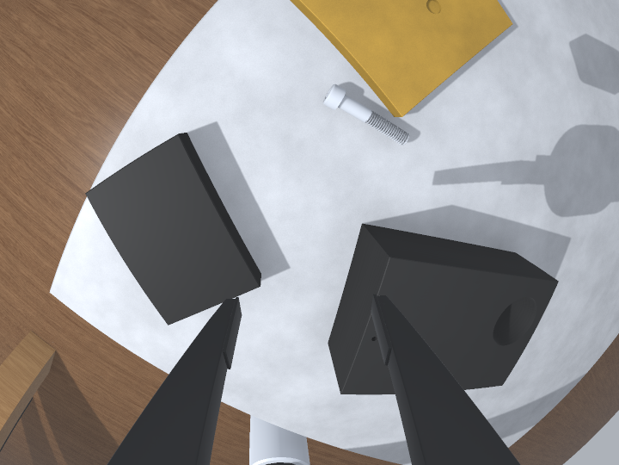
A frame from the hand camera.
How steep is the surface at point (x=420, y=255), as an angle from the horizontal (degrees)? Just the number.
90
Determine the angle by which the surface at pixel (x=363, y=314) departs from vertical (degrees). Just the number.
0
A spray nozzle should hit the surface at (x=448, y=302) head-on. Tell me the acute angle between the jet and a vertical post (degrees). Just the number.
0
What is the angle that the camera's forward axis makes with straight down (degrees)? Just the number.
21
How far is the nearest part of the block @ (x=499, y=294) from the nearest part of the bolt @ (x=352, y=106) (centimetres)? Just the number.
7.3
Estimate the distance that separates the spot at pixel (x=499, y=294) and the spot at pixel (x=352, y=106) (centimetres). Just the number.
19.5
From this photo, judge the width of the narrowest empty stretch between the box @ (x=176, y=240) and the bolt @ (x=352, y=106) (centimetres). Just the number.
10.6
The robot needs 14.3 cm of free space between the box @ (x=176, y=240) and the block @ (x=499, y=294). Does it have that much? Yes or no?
no
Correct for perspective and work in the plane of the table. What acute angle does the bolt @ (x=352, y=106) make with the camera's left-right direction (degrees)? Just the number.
28
